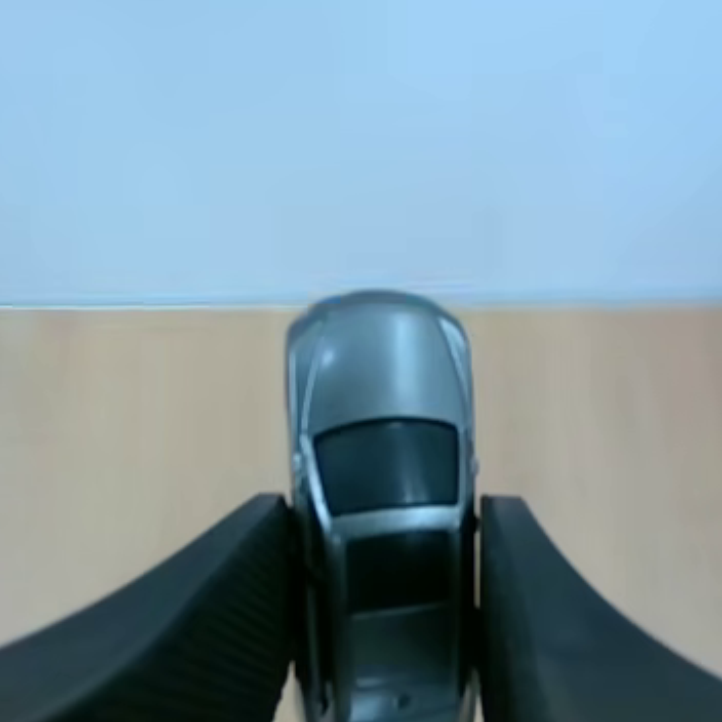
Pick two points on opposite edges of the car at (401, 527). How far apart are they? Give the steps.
Physical span: about 2.4 cm
Edges: (299, 532), (475, 525)
Apparent span = sqrt((475 - 299)^2 + (532 - 525)^2) = 176 px
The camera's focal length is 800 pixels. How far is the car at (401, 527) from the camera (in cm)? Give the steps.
Distance from the camera = focal length * physical span / apparent span = 800 * 2.4 / 176 = 10.9 cm
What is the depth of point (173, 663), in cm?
7.3
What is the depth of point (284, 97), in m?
0.23
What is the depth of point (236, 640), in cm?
9.1
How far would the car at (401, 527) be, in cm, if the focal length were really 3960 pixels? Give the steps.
Distance from the camera = focal length * physical span / apparent span = 3960 * 2.4 / 176 = 54.0 cm
